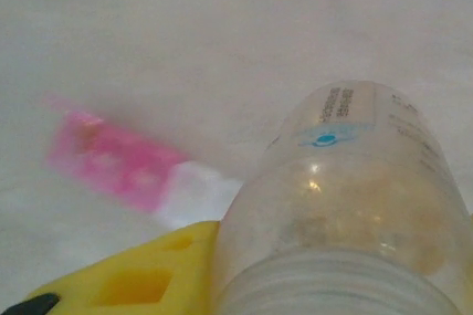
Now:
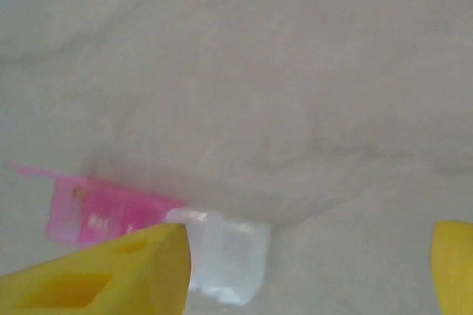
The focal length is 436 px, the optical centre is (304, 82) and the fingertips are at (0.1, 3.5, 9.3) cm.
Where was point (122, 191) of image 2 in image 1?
[128, 137]
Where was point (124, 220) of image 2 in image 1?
[129, 165]
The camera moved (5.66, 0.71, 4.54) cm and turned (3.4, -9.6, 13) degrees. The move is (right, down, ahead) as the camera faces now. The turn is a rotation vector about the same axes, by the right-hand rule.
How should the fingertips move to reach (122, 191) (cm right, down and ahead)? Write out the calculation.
In image 1: (128, 137)
Lens distortion: small
Corrected for the turn = (128, 137) rotated by (-3.4, 9.6, -13) degrees = (225, 189)
Parallax in x = 225 - 122 = 103 px
Pixels from centre = 225 - 304 = -79 px
Depth = (focal length × move right - pixels from centre × move ahead) / parallax = (436 × 5.66 - (-79) × 4.54) / 103 = (2467.76 - (-358.66)) / 103 = 2826.42 / 103 = 27.4 cm
Right of the camera ≈ -11.6 cm
Down from the camera ≈ 7.0 cm
Offset = (right, down, depth) - fingertips = (-11.6, 7.0, 27.4) - (0.1, 3.5, 9.3) = (-11.7, 3.5, 18.1) cm
Between the fingers? no
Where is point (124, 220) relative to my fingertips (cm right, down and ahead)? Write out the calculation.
In image 1: (129, 165)
Lens distortion: small
Corrected for the turn = (129, 165) rotated by (-3.4, 9.6, -13) degrees = (231, 216)
Parallax in x = 231 - 124 = 107 px
Pixels from centre = 231 - 304 = -73 px
Depth = (focal length × move right - pixels from centre × move ahead) / parallax = (436 × 5.66 - (-73) × 4.54) / 107 = (2467.76 - (-331.42)) / 107 = 2799.18 / 107 = 26.2 cm
Right of the camera = (x - centre x) × depth / focal length = (124 - 304) × 26.2 / 436 = -10.8 cm
Down from the camera = (y - centre y) × depth / focal length = (220 - 82) × 26.2 / 436 = 8.3 cm
Offset = (right, down, depth) - fingertips = (-10.8, 8.3, 26.2) - (0.1, 3.5, 9.3) = (-10.9, 4.8, 16.9) cm
Between the fingers? no
